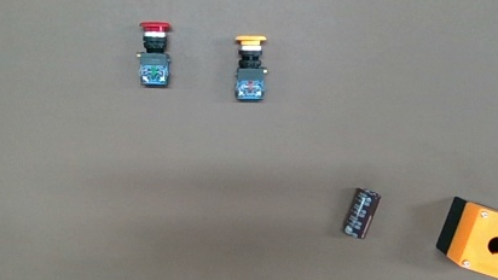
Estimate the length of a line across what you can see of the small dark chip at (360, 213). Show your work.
Physical size ≈ 6.1 cm
Edges: (352, 235), (369, 191)
Size in pixels = √((369 − 352)² + (235 − 191)²) = 47 px
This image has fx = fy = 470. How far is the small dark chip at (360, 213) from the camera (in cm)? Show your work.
Depth = focal length × physical size ÷ size in pixels = 470 × 6.1 ÷ 47 = 61.0 cm
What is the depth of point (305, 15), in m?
0.602
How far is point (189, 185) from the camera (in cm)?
62.5
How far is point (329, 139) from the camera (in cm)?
61.9
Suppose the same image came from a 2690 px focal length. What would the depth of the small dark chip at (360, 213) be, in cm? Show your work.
Depth = focal length × physical size ÷ size in pixels = 2690 × 6.1 ÷ 47 = 349.1 cm
